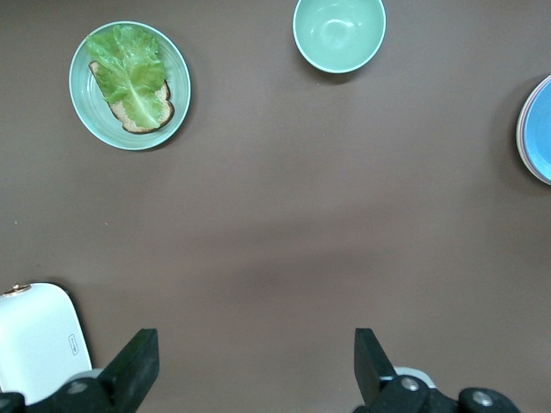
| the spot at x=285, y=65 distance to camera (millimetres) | 545 |
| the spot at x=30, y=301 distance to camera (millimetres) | 555 |
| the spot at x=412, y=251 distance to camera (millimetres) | 588 |
